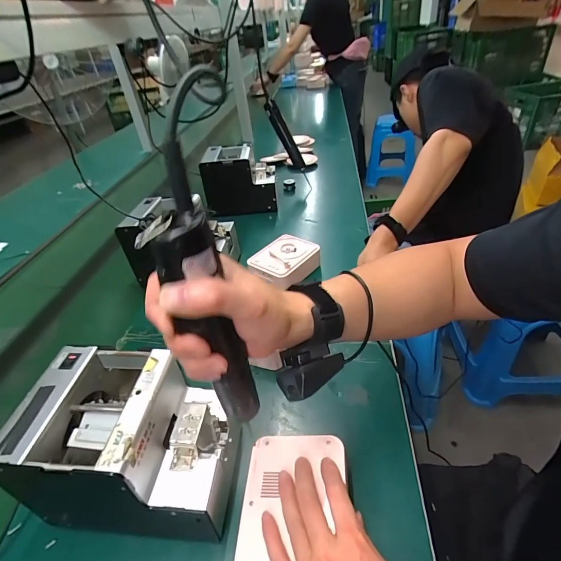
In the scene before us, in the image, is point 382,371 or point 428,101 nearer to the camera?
point 382,371

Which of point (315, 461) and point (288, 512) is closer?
point (288, 512)

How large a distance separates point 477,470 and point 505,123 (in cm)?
75.1

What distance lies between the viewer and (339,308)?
0.983 feet

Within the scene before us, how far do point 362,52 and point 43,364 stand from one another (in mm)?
2481

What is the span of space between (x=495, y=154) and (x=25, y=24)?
90.3 cm

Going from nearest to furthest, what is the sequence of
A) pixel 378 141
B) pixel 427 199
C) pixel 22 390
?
1. pixel 22 390
2. pixel 427 199
3. pixel 378 141

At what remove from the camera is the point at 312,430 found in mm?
436

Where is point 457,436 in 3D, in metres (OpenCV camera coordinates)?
(0.571, 0.503, 1.107)

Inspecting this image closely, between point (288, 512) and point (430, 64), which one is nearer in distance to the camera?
point (288, 512)

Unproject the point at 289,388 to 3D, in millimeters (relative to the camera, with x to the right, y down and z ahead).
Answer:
(8, 92, 293)

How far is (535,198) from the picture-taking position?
1.81 meters

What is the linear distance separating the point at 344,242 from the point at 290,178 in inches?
14.20

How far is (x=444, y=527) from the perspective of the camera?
0.42 meters

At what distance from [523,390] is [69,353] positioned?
129.6cm

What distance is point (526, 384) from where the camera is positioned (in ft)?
3.62

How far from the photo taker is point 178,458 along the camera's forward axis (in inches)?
13.03

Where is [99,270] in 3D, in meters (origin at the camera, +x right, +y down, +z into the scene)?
(-0.384, -0.020, 0.727)

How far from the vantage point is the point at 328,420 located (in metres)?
0.45

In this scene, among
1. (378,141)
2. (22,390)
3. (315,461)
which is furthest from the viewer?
(378,141)

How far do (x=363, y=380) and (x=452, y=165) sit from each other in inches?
18.79

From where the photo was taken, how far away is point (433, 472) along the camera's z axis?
48.6 cm

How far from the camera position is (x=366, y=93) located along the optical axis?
2.39m
